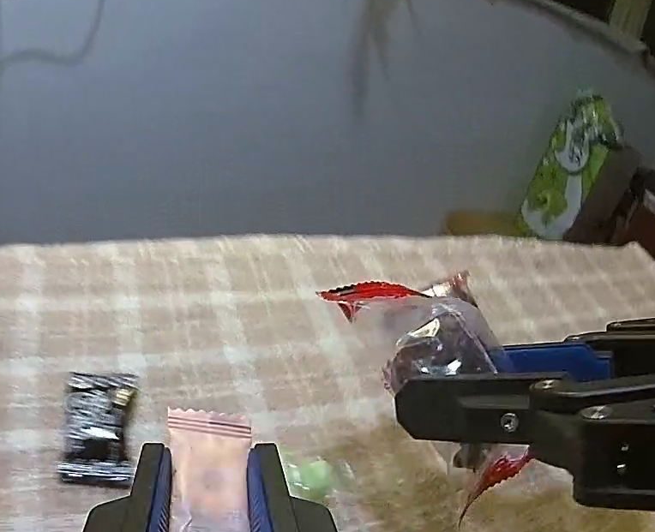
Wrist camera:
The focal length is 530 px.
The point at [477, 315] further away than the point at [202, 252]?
No.
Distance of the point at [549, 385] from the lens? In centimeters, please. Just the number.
11.9
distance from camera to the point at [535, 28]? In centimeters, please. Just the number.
78.1
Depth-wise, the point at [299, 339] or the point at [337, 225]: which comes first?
point at [299, 339]
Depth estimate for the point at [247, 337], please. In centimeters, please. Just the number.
24.9
